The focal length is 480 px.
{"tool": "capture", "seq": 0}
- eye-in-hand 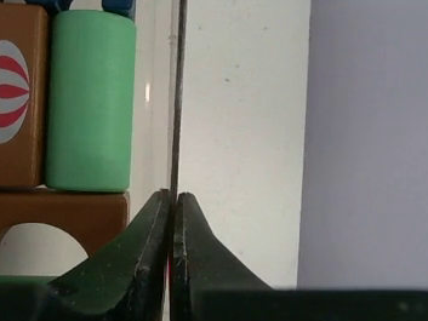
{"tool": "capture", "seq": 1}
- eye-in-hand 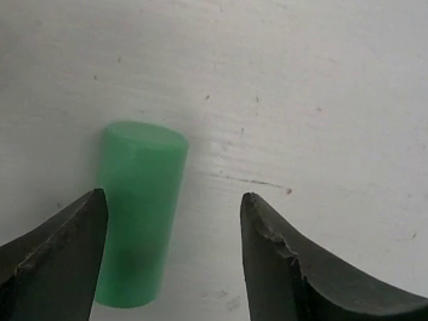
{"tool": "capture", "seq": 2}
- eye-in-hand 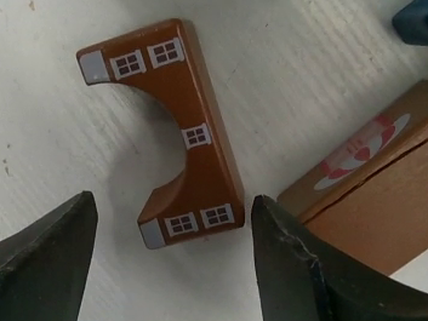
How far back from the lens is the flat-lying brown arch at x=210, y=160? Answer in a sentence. The camera sees the flat-lying brown arch at x=210, y=160 at a depth of 12.7 cm.
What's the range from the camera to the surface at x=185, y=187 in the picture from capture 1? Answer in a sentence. The camera sees the surface at x=185, y=187 in the picture from capture 1 at a depth of 18.5 cm.
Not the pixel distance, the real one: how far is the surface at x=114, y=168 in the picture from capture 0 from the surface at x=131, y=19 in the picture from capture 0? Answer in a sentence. The straight-line distance between the surface at x=114, y=168 in the picture from capture 0 and the surface at x=131, y=19 in the picture from capture 0 is 5.3 cm.
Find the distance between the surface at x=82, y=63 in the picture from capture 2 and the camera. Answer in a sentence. Seen from the camera, the surface at x=82, y=63 in the picture from capture 2 lies at a depth of 12.3 cm.
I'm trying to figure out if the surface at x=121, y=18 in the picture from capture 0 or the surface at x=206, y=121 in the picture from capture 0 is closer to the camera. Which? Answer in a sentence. Comparing how far the surface at x=121, y=18 in the picture from capture 0 and the surface at x=206, y=121 in the picture from capture 0 are from the camera, the nearer is the surface at x=121, y=18 in the picture from capture 0.
